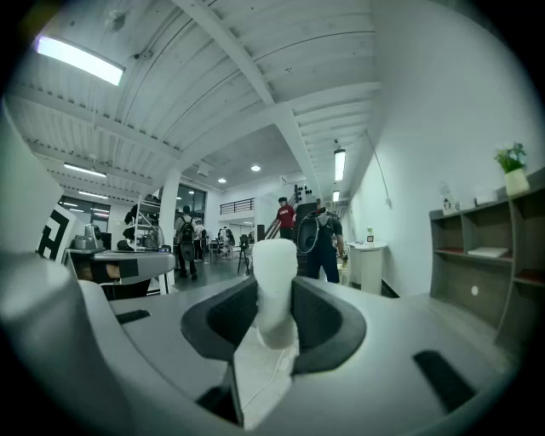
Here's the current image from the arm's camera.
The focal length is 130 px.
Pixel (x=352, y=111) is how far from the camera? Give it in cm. Depth: 131.2 centimetres.
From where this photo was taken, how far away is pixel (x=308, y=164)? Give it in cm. About 232.9 centimetres.
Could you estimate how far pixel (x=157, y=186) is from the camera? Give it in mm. About 2651 millimetres from the camera.
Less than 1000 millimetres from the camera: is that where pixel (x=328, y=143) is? no
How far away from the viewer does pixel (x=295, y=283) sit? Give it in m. Approximately 0.093 metres.
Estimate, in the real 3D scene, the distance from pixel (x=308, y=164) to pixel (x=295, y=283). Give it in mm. 2549 millimetres or so.
